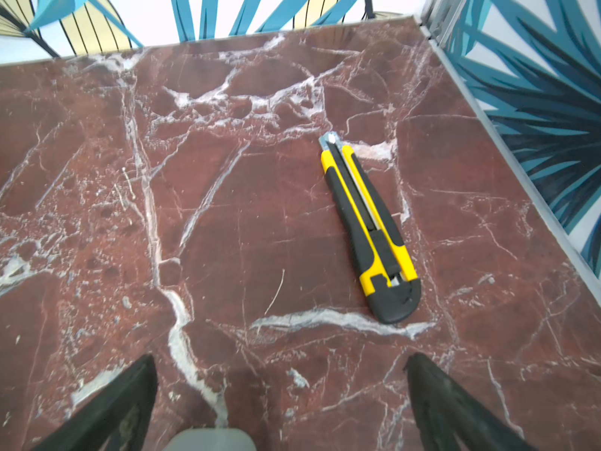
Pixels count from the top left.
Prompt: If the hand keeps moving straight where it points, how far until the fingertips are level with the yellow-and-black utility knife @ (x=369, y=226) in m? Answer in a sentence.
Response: To be level with the yellow-and-black utility knife @ (x=369, y=226), the gripper must still advance 0.111 m.

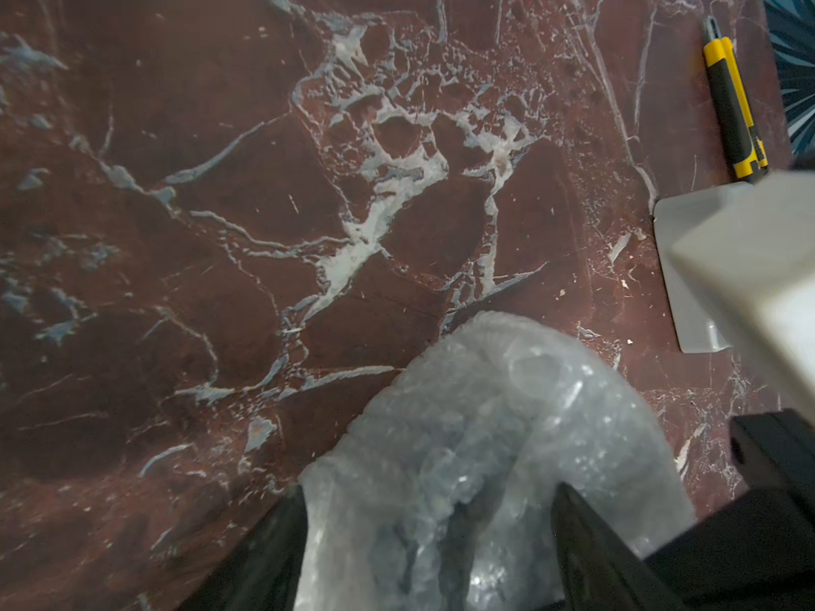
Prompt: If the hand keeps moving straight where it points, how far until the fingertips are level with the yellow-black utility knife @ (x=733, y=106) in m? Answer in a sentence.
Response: To be level with the yellow-black utility knife @ (x=733, y=106), the gripper must still advance 0.306 m.

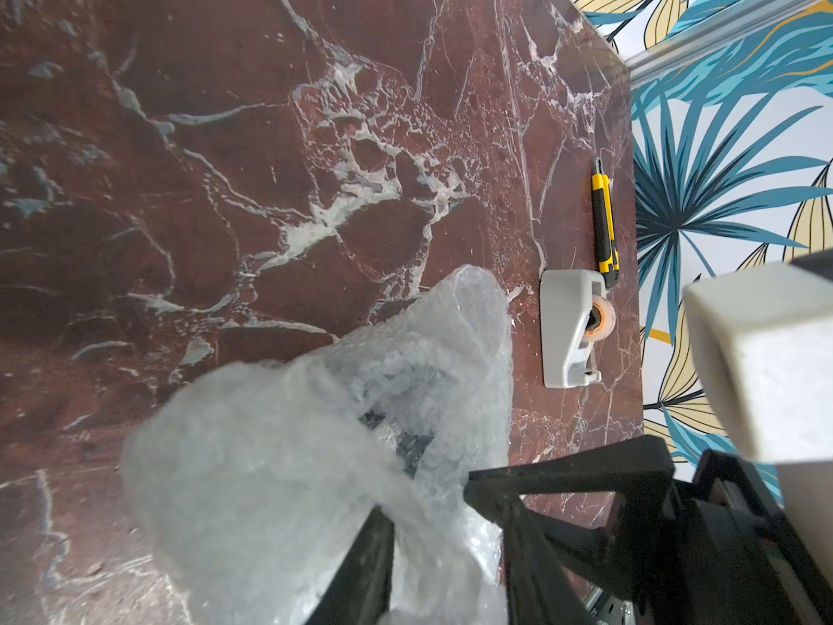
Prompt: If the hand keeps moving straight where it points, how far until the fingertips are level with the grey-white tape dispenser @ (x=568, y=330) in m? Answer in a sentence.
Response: To be level with the grey-white tape dispenser @ (x=568, y=330), the gripper must still advance 0.248 m.

